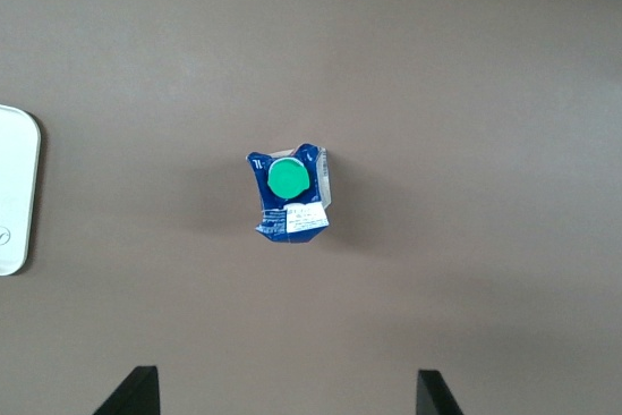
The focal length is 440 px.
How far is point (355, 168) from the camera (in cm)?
54.9
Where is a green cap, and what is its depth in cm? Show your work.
Location: (289, 179)
Endpoints: (281, 159), (294, 197)
Apparent size = √((294 - 281)² + (197 - 159)²) = 40 px
Physical size ≈ 3.2 cm
Distance = focal length × physical size / apparent size = 440 × 3.2 / 40 = 35.2 cm
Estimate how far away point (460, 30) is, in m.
0.520
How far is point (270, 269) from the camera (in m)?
0.572
